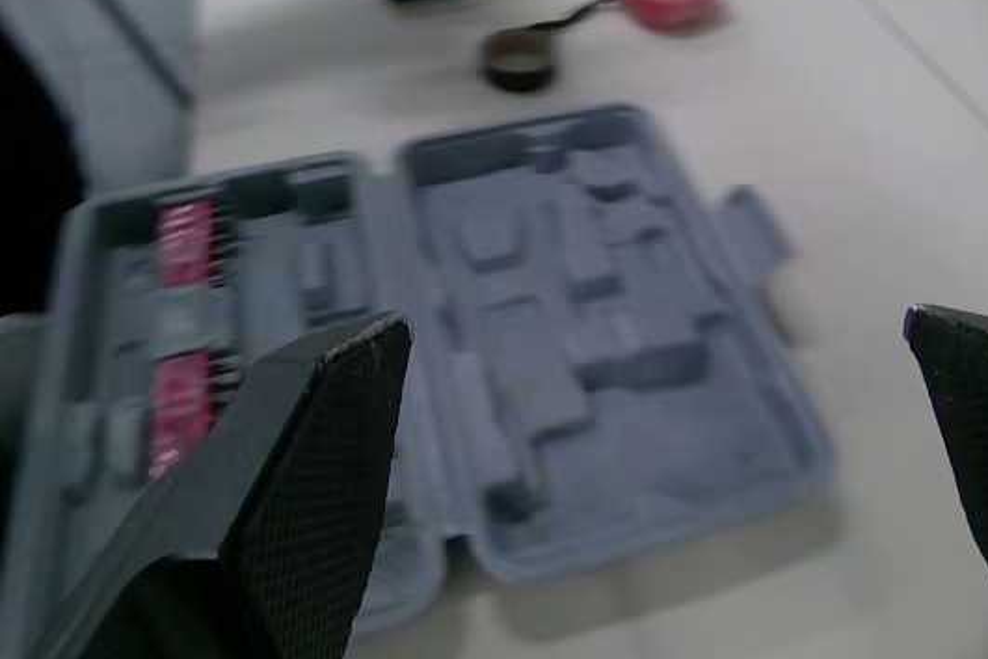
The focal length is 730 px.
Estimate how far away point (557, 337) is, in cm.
27.6
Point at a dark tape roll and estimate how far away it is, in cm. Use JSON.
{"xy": [518, 54], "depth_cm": 38.2}
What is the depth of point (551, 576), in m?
0.21
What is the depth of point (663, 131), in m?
0.33
